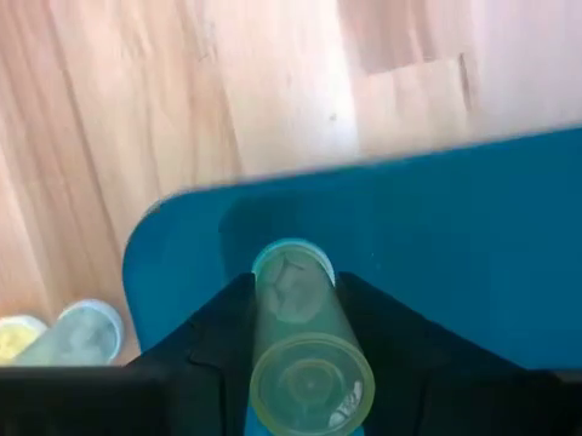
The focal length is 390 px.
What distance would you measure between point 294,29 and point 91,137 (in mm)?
82

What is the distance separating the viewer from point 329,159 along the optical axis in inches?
5.65

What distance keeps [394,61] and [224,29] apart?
0.060 m

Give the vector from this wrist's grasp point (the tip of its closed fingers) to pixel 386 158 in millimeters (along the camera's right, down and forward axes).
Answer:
(32, -41, 35)

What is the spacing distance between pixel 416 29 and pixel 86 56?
0.115 m

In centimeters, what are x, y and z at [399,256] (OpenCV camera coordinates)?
(4.0, 1.4, 14.9)

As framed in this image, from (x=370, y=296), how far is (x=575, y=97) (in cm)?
11.3

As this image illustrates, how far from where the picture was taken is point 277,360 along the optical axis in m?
0.074

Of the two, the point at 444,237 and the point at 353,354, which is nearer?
the point at 353,354

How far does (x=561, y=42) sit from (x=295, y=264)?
0.120m

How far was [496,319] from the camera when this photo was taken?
15.6 centimetres

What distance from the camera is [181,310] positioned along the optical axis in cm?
15.2

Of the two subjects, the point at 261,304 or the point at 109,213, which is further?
the point at 109,213

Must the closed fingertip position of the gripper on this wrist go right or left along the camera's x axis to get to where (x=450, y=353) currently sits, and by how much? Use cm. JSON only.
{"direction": "right", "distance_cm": 2.4}

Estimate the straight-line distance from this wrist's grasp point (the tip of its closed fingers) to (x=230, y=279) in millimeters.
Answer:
48

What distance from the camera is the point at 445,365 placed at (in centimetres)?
6.1

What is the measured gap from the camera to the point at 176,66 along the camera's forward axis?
0.136m

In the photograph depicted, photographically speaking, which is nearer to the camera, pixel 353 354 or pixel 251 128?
pixel 353 354

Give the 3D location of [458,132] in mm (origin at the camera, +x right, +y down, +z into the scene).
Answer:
(59, -30, 144)

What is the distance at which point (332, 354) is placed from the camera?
0.074 m

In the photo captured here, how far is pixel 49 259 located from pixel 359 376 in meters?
0.129

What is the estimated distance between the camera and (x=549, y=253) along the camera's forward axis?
0.152 meters

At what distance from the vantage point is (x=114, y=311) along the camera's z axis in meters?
0.149

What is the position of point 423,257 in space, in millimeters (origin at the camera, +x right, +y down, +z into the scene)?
(49, 15, 150)

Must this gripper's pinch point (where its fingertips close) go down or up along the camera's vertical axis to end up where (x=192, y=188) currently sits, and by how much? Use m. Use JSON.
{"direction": "up", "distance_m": 0.030}
